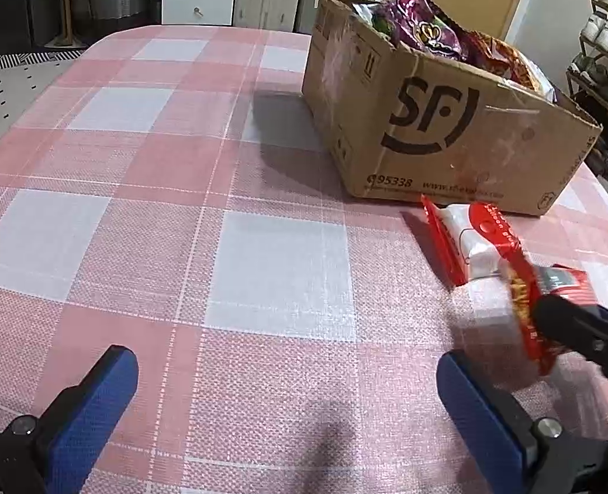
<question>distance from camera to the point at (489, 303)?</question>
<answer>25.6 cm.</answer>
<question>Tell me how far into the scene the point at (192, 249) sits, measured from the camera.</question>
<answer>23.5 cm.</answer>
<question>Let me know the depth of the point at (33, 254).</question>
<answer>20.2 cm.</answer>
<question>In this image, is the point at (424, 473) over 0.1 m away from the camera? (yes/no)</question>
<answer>Yes.</answer>
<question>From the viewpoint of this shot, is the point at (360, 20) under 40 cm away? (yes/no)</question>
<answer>Yes.</answer>
